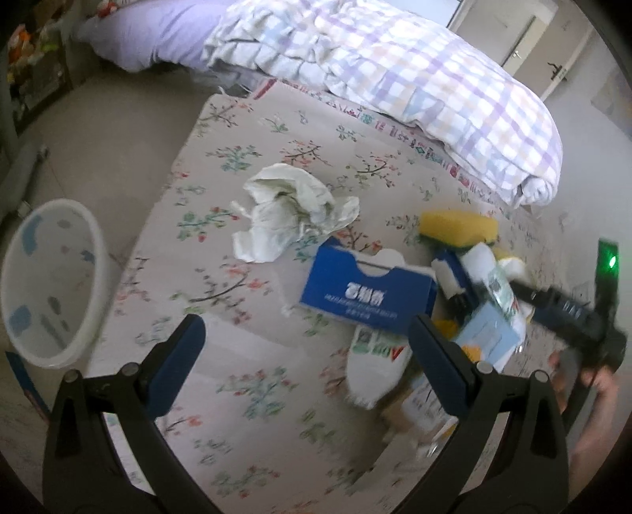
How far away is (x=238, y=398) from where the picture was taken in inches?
5.71

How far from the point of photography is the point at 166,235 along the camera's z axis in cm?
18.1

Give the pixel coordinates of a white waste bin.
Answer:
[47,285]

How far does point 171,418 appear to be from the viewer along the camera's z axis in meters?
0.124

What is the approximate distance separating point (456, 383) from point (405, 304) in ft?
0.327

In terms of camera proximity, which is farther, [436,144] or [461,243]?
[436,144]

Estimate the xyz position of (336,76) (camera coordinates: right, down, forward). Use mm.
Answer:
(44, -249, 286)

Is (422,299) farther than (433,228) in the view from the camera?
No

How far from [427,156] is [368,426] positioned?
35.0 centimetres

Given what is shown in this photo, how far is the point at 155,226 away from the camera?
0.183m

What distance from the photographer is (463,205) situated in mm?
295

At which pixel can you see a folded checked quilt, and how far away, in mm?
(395,79), 259 mm

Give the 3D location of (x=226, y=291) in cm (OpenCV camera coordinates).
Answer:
(-6.1, 3.2, 17.7)

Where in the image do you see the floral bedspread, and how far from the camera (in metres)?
[245, 395], 0.147 metres

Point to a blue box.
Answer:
[363,293]

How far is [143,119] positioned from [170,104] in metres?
0.118

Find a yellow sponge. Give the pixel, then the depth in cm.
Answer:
(458,227), 19.9 cm

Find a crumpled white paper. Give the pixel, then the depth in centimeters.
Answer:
[292, 210], 18.9 centimeters

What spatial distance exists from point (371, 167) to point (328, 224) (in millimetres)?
119

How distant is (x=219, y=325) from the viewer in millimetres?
164

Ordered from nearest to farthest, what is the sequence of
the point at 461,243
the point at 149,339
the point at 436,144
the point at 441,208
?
the point at 149,339 < the point at 461,243 < the point at 441,208 < the point at 436,144

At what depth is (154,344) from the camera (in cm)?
14.5

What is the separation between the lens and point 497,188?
30.5cm
